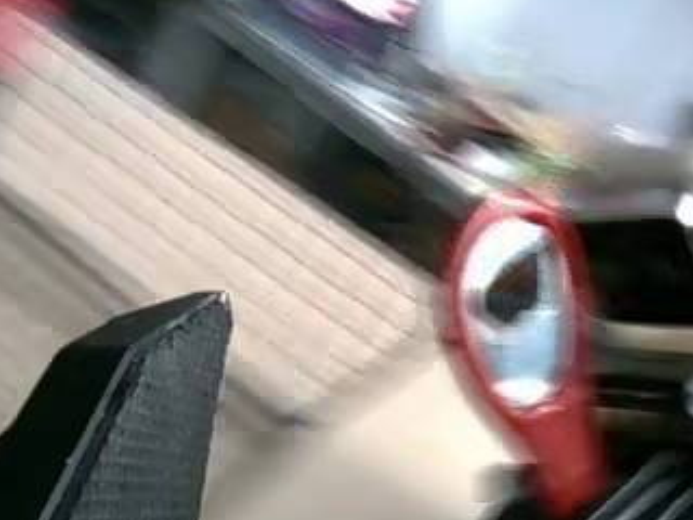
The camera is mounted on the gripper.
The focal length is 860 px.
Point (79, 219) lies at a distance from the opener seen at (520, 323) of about 265 millimeters.
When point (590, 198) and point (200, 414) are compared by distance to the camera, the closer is point (200, 414).
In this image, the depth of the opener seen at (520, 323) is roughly 173 millimeters.
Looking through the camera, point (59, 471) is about 65 millimeters away.
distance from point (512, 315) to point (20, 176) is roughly 286 millimeters
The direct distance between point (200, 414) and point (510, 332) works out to 91 millimeters.
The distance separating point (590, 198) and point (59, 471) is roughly 169 millimeters.
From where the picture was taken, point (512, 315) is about 171 millimeters away.
